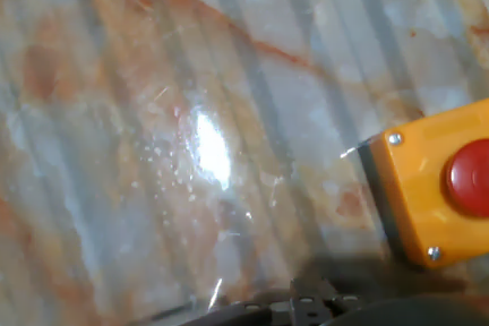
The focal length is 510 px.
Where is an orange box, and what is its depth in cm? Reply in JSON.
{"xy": [454, 181], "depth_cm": 25.3}
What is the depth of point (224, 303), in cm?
33.6
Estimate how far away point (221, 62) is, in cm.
34.7
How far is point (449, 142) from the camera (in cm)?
27.3
